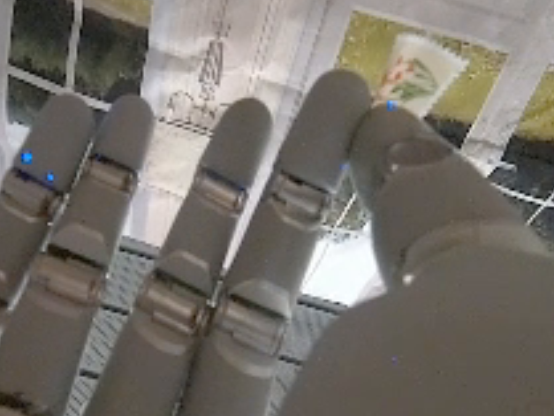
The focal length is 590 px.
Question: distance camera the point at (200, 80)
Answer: 0.654 m

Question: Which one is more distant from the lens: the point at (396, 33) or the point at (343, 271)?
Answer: The point at (343, 271)

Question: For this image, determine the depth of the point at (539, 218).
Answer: 0.717 m

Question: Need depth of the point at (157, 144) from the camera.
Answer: 0.708 m

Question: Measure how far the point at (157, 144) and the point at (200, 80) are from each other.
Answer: 0.097 m

